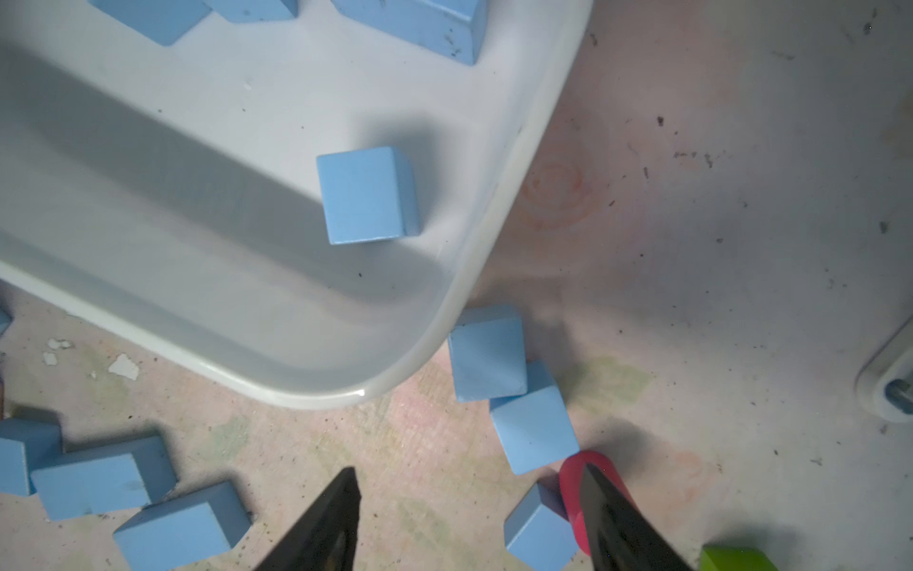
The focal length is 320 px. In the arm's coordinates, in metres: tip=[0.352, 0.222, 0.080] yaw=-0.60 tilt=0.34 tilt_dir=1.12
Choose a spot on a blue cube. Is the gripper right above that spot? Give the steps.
Blue cube: pixel (540, 542)
Where the gripper would land: (469, 386)
Offset right in the image ~ 0.034 m
Offset up in the image ~ -0.066 m
Image right, in the arm's axes = (cos(yaw), sin(yaw)) = (cos(-0.60), sin(-0.60)) = (0.825, -0.565)
Image up, in the arm's axes = (-sin(yaw), cos(yaw)) = (0.565, 0.825)
Move = offset right * image right + offset up * image up = 0.034 * (0.825, -0.565) + (-0.066) * (0.565, 0.825) = (-0.009, -0.074) m
Target = tip + move = (0.352, 0.222) + (-0.009, -0.074) = (0.343, 0.148) m
Distance to move = sqrt((-0.009)**2 + (-0.074)**2) = 0.075 m
Lined up (within 0.02 m)? 0.075 >= 0.02, so no
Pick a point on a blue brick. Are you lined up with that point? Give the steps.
Blue brick: pixel (530, 419)
Where the gripper would land: (469, 386)
Offset right in the image ~ 0.025 m
Offset up in the image ~ 0.000 m
Image right, in the arm's axes = (cos(yaw), sin(yaw)) = (cos(-0.60), sin(-0.60)) = (0.825, -0.565)
Image up, in the arm's axes = (-sin(yaw), cos(yaw)) = (0.565, 0.825)
Move = offset right * image right + offset up * image up = 0.025 * (0.825, -0.565) + 0.000 * (0.565, 0.825) = (0.021, -0.014) m
Target = tip + move = (0.352, 0.222) + (0.021, -0.014) = (0.373, 0.208) m
Distance to move = sqrt(0.021**2 + (-0.014)**2) = 0.025 m
Lined up (within 0.02 m)? 0.025 >= 0.02, so no
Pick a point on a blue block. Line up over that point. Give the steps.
Blue block: pixel (191, 528)
Where the gripper would land: (469, 386)
Offset right in the image ~ -0.144 m
Offset up in the image ~ -0.072 m
Image right, in the arm's axes = (cos(yaw), sin(yaw)) = (cos(-0.60), sin(-0.60)) = (0.825, -0.565)
Image up, in the arm's axes = (-sin(yaw), cos(yaw)) = (0.565, 0.825)
Move = offset right * image right + offset up * image up = -0.144 * (0.825, -0.565) + (-0.072) * (0.565, 0.825) = (-0.159, 0.022) m
Target = tip + move = (0.352, 0.222) + (-0.159, 0.022) = (0.193, 0.244) m
Distance to move = sqrt((-0.159)**2 + 0.022**2) = 0.161 m
Lined up to begin with (within 0.02 m)? 0.161 >= 0.02, so no
